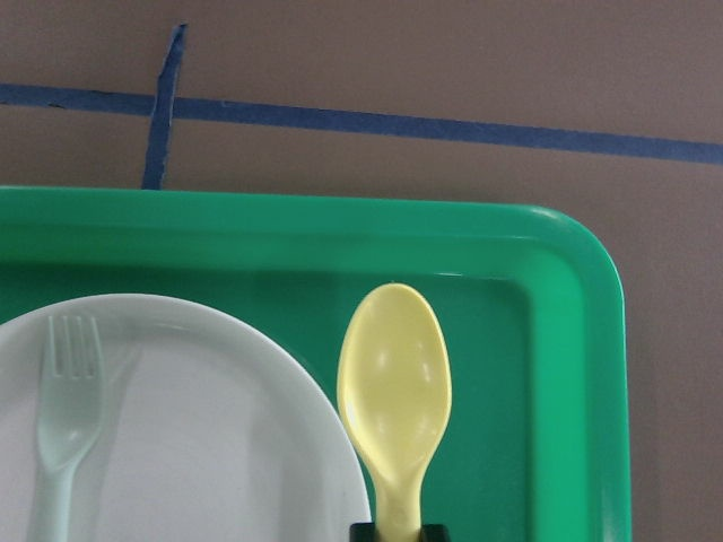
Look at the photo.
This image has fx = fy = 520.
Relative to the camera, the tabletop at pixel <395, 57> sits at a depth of 0.242 meters.
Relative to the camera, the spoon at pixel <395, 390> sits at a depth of 0.155 meters.
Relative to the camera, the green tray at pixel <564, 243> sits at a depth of 0.201 meters.
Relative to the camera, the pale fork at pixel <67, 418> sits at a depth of 0.201 meters.
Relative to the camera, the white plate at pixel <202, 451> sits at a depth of 0.206 meters.
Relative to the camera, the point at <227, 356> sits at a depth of 0.206 meters.
